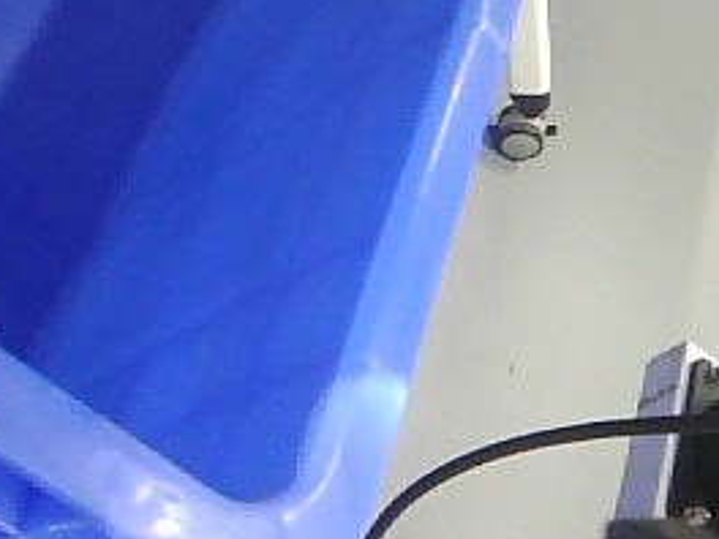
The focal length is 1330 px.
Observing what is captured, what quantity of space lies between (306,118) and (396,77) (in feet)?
0.125

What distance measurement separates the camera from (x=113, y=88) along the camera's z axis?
1.430 feet

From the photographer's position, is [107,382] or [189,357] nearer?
[189,357]

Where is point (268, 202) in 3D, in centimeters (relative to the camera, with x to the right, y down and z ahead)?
(-2.1, -1.6, 31.0)

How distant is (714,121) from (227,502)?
6.299ft

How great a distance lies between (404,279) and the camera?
0.815 feet

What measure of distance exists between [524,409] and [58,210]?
1.234 metres

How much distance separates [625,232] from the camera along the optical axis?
182.6 cm

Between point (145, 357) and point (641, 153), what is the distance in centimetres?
167.2

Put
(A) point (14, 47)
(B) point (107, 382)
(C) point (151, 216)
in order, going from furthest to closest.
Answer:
1. (A) point (14, 47)
2. (C) point (151, 216)
3. (B) point (107, 382)

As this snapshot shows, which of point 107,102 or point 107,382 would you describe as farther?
point 107,102

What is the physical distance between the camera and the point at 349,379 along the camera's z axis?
9.09 inches

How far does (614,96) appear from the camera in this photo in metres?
1.931

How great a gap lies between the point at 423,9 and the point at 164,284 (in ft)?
0.300

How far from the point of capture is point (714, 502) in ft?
1.750

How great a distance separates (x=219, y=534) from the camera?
20.0cm

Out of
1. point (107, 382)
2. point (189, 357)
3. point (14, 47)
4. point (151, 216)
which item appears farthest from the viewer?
point (14, 47)

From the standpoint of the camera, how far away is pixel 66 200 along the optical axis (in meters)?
0.407

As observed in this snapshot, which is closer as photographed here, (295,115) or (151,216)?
(295,115)

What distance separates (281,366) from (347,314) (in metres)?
0.017

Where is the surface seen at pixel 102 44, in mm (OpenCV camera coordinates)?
(-85, -75, 440)

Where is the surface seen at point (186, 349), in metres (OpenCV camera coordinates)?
(-0.038, 0.018, 0.291)

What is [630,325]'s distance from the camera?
1.754m
